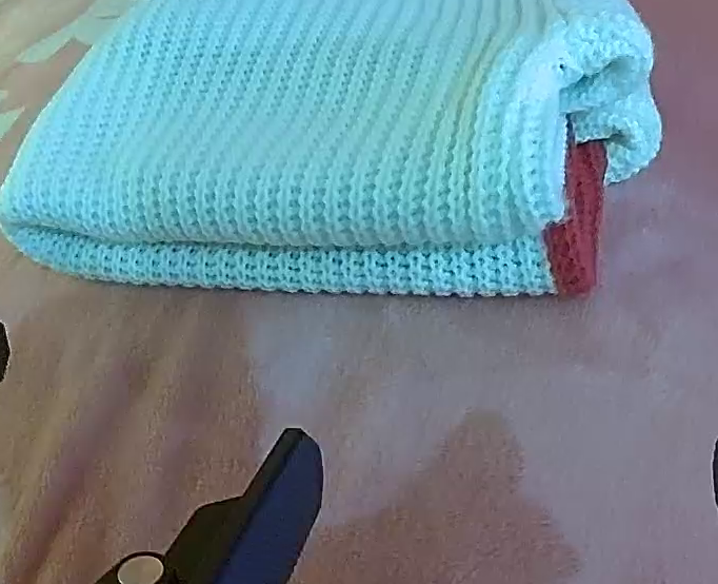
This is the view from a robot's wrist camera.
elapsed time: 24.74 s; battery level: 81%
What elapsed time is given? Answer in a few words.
24.74 s
Which object has the greater depth, pixel (125, 271) or pixel (45, 538)? Use a full sentence.
When pixel (125, 271) and pixel (45, 538) are compared by camera distance, the farther is pixel (125, 271).
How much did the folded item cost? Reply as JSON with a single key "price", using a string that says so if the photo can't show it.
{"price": "can't tell from the photo"}
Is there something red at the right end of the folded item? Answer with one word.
Yes
is the folded white knit sweater at pixel (327, 113) further away than 11 centimetres from cam
Yes
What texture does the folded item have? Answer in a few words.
Ribbed, chunky knit
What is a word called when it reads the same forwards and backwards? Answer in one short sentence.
It is called a palindrome.
